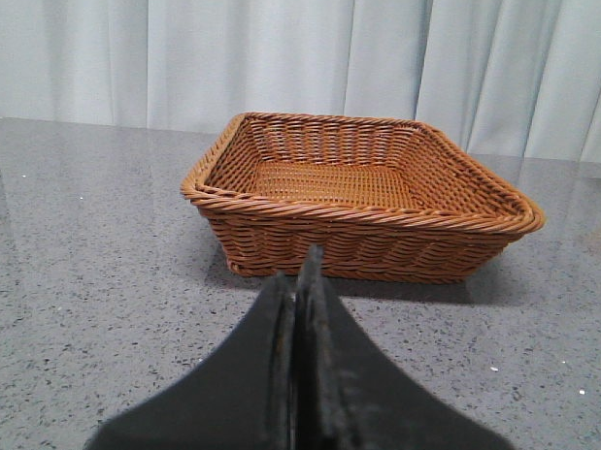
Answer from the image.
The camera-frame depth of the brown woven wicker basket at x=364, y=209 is 29 cm.
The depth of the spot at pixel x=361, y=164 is 61 cm.
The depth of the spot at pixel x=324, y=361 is 8 cm.
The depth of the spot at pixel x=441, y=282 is 35 cm.
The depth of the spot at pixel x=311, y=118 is 60 cm.
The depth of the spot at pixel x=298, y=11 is 70 cm.
